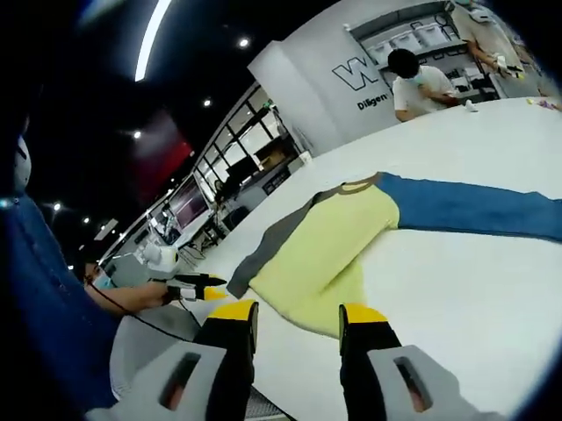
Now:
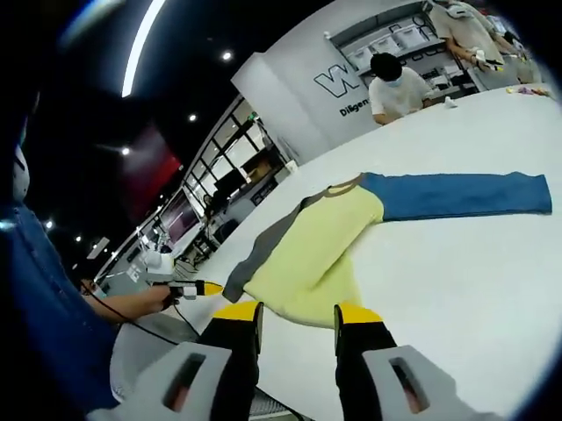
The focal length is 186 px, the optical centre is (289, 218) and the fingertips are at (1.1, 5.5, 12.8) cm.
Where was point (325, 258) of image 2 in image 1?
[336, 259]
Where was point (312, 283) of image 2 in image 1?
[320, 286]
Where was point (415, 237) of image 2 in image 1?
[430, 249]
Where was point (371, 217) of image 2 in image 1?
[386, 221]
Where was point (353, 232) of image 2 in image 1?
[366, 237]
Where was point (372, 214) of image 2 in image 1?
[387, 219]
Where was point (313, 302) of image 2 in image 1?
[321, 307]
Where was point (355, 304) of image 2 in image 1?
[361, 305]
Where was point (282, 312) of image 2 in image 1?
[287, 315]
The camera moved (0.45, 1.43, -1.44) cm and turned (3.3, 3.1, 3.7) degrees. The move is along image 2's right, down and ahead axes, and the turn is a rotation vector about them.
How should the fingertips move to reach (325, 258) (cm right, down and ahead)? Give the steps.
Match in image 1: (336, 259)
Lens distortion: small
Corrected for the turn = (336, 259) rotated by (-3.3, -3.1, -3.7) degrees = (329, 267)
Disparity in y = 267 - 258 = 9 px, too small to triangulate
Depth by eye ~ 28.9 cm
Right of the camera ~ 5.7 cm
Down from the camera ~ 6.4 cm
Offset = (right, down, depth) - fingertips = (5.7, 6.4, 28.9) - (1.1, 5.5, 12.8) = (4.6, 0.9, 16.1) cm
Would the fingertips close on that exact spot? no
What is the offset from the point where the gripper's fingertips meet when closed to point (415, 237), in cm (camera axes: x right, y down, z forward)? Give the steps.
Match in image 1: (430, 249)
Lens distortion: too large to triangulate
Depth by eye ~ 21.2 cm
Right of the camera ~ 17.3 cm
Down from the camera ~ 2.6 cm
Offset = (right, down, depth) - fingertips = (17.3, 2.6, 21.2) - (1.1, 5.5, 12.8) = (16.2, -2.9, 8.4) cm
Would the fingertips close on that exact spot? no
